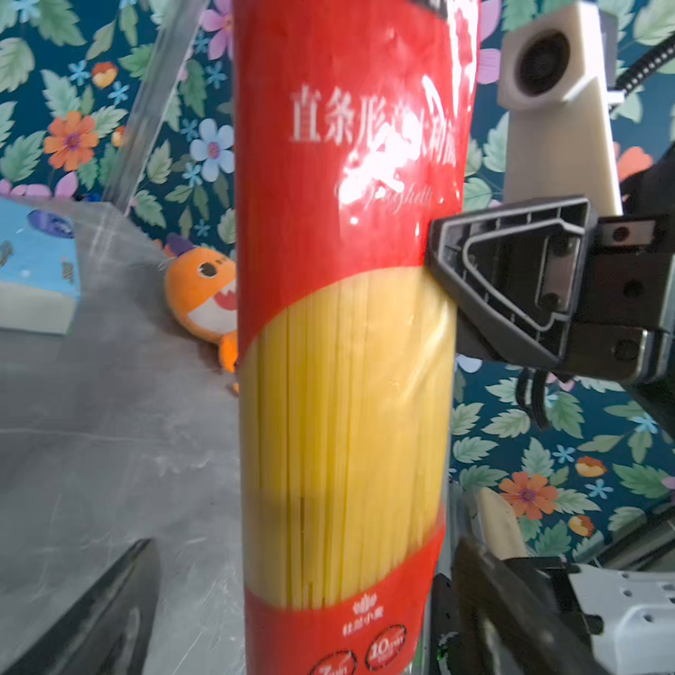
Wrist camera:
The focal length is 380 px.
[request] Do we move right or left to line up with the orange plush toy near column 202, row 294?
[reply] Left
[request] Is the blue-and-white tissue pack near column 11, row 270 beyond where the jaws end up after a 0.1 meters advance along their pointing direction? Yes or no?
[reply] Yes
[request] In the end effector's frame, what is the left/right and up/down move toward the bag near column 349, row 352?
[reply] Right by 0.013 meters, up by 0.034 meters
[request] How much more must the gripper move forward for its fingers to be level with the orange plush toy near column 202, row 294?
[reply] 0.390 meters
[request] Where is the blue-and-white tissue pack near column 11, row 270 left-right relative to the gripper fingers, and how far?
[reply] Left by 0.265 meters
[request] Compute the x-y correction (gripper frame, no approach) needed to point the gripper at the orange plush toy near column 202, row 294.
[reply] Left by 0.131 meters, down by 0.073 meters
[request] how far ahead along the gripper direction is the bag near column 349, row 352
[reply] 0.041 meters
